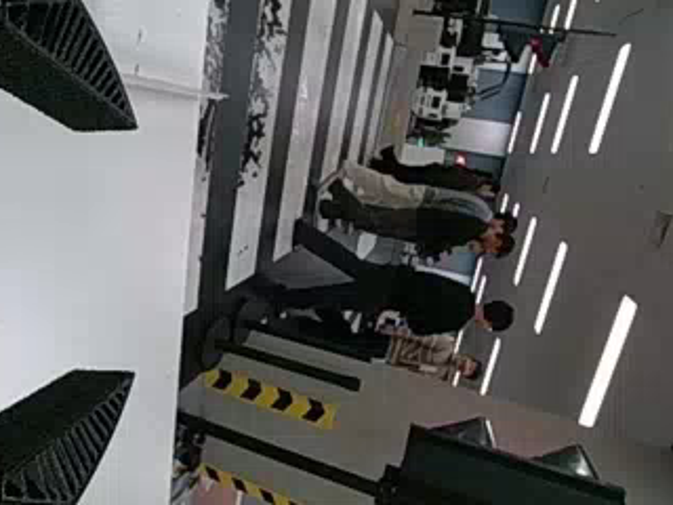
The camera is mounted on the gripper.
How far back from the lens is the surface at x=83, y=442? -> Around 7.9 inches.
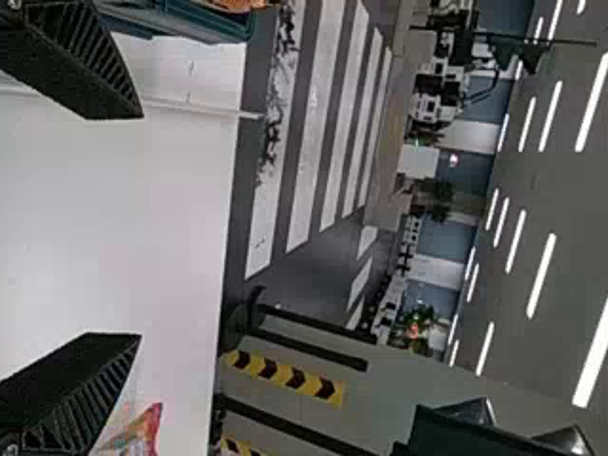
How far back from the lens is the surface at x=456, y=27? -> Around 317.1 inches.
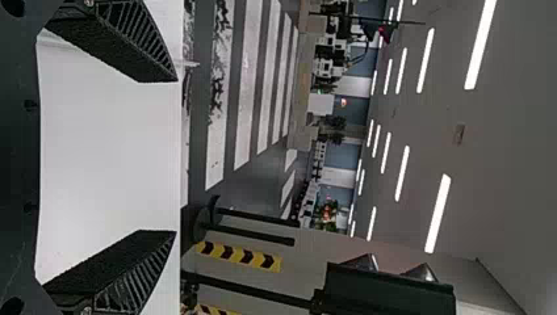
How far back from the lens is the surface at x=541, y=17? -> Around 98.5 inches.
